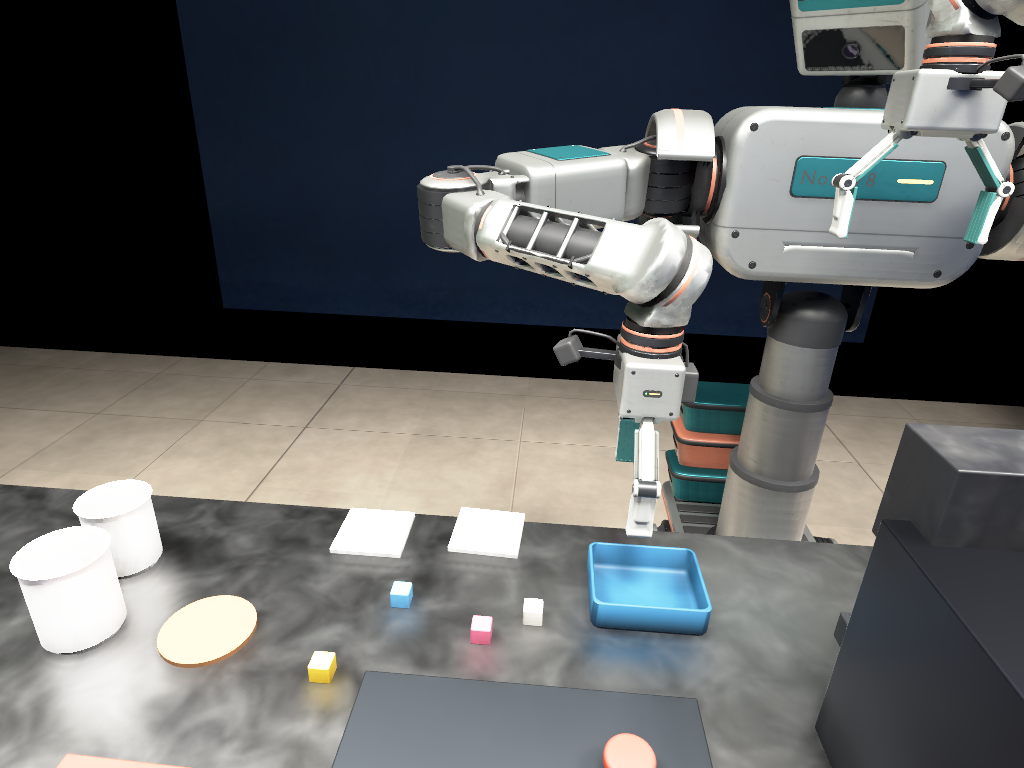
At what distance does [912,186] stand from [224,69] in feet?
13.66

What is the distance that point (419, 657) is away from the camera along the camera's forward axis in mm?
604

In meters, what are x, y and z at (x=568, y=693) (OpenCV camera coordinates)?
(0.050, 0.275, 0.559)

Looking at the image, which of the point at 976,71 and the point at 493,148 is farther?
the point at 493,148

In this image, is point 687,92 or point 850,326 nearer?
point 850,326

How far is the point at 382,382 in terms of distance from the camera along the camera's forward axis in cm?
342.2

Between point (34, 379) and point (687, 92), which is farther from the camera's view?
point (687, 92)

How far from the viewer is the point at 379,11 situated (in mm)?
3721

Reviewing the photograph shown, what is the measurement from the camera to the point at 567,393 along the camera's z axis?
3370mm

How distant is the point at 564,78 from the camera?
149.27 inches

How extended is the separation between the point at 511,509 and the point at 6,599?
1.82 meters

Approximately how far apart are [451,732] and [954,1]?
83.9 centimetres

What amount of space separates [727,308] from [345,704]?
4134 mm

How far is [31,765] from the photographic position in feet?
1.62

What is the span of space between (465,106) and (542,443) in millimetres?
2282

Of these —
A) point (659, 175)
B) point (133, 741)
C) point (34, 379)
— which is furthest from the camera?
point (34, 379)

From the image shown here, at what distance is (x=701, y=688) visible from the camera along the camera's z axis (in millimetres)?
583

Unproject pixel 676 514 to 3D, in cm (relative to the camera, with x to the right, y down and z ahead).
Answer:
(37.3, 29.6, 142.7)

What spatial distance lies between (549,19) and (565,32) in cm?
11.7

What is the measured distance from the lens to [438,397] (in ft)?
10.73

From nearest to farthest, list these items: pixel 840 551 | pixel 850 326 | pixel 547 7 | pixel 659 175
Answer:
pixel 840 551 → pixel 659 175 → pixel 850 326 → pixel 547 7

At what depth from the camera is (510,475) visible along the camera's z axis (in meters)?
2.60

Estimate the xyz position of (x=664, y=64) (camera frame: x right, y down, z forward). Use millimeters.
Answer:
(903, -1891, 3724)
